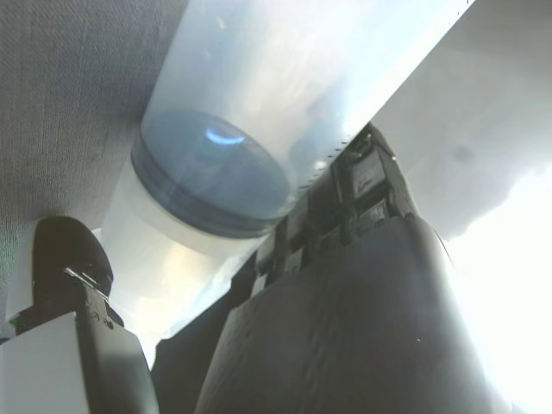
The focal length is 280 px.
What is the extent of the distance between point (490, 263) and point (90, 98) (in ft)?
1.79

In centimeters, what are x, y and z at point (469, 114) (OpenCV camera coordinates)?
(23.8, -13.5, 37.3)

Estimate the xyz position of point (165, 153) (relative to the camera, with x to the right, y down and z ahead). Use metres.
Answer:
(-0.044, -0.022, 0.098)

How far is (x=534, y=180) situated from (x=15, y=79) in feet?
1.69

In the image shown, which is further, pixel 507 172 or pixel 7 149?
pixel 507 172

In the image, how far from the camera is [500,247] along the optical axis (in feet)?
1.44

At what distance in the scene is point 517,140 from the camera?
369 millimetres

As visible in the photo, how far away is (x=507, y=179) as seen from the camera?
39.3cm

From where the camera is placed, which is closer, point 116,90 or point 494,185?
point 116,90

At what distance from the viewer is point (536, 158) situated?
14.63 inches

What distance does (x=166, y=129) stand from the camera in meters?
0.10

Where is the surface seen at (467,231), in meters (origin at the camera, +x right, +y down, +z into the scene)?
(0.277, 0.027, 0.441)

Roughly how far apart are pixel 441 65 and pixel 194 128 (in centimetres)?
39.0

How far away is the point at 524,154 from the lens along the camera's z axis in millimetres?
374

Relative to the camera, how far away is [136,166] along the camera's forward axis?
10.6cm

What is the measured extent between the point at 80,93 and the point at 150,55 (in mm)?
29

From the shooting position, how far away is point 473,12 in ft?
1.11

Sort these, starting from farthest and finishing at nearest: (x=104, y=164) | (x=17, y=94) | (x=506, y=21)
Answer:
(x=506, y=21) → (x=104, y=164) → (x=17, y=94)

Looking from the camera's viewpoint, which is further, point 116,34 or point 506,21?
point 506,21

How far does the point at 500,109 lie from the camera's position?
0.36 meters

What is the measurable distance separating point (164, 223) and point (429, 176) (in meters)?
0.40

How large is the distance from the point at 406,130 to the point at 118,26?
15.04 inches

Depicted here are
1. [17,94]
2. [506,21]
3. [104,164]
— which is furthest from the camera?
[506,21]
